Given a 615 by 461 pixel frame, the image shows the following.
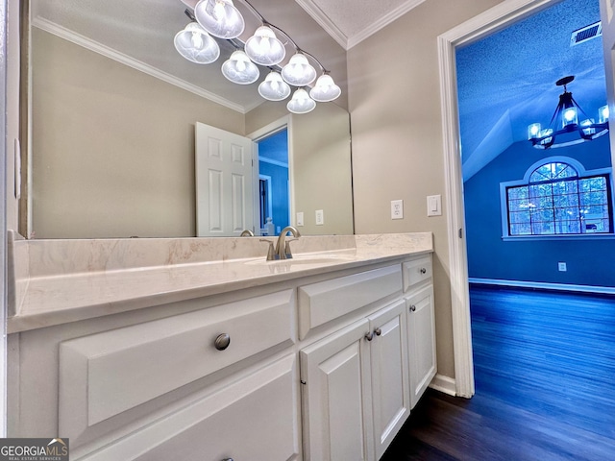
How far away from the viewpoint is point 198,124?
1.10 meters

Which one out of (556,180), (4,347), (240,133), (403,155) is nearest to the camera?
(4,347)

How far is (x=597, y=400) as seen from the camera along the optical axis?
52.9 inches

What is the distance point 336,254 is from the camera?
1.47 m

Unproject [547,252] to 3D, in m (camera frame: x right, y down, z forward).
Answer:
(3.71, 0.33, 3.98)

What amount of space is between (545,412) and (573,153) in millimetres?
4307

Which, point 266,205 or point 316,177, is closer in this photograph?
point 266,205

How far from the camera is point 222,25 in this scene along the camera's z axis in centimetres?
113

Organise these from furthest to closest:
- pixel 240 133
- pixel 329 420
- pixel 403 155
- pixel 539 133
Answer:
1. pixel 539 133
2. pixel 403 155
3. pixel 240 133
4. pixel 329 420

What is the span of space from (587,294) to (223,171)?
16.6 ft

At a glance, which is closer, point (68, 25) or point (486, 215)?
point (68, 25)

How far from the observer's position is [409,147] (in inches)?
63.5

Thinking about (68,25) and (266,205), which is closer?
(68,25)

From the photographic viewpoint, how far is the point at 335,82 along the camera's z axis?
189cm

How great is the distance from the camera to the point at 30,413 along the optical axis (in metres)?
0.31

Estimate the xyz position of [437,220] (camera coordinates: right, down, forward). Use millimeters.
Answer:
(757, -59, 1494)

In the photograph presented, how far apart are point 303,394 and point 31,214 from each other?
891 mm

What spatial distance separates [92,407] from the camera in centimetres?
35

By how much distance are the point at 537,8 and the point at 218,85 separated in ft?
5.24

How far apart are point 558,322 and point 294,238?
3070 millimetres

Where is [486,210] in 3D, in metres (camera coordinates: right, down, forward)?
(3.16, -0.35, 4.53)

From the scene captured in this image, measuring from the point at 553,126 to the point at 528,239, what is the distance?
1899 millimetres

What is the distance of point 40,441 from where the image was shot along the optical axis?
0.32 metres
